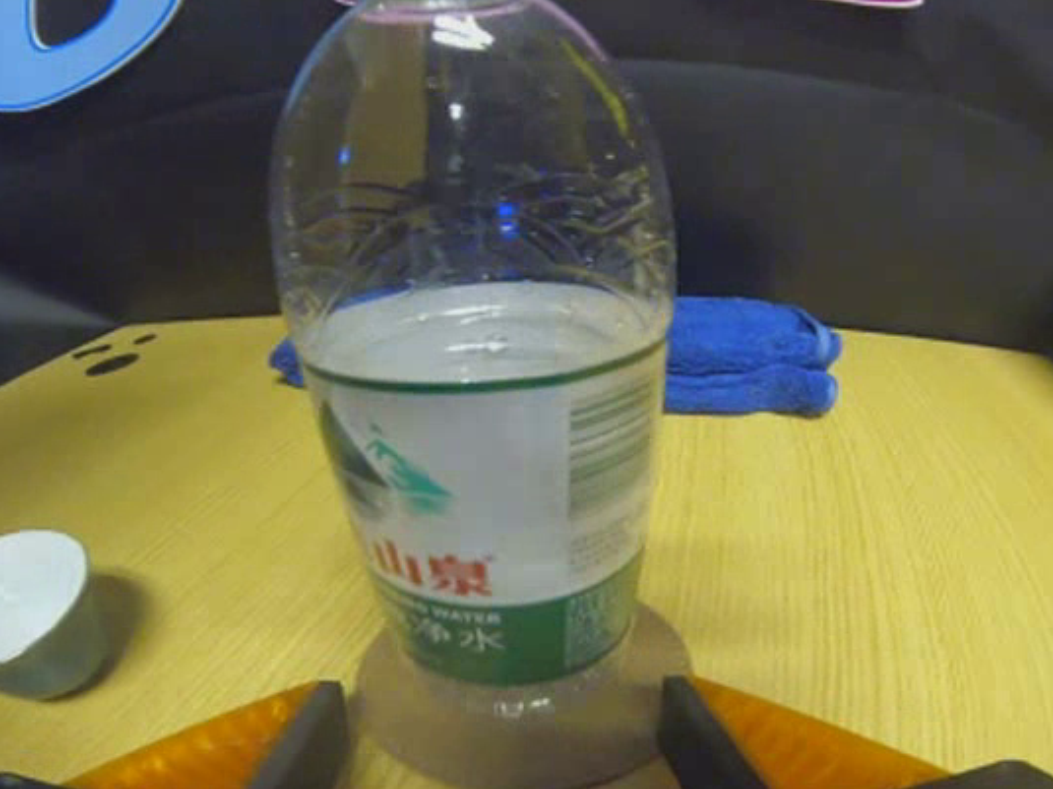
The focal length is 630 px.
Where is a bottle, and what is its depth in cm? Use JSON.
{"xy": [469, 176], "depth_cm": 7.6}
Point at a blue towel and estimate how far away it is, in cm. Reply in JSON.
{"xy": [750, 349], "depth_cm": 31.0}
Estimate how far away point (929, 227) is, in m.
0.35
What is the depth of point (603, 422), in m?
0.10
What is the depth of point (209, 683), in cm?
17.3
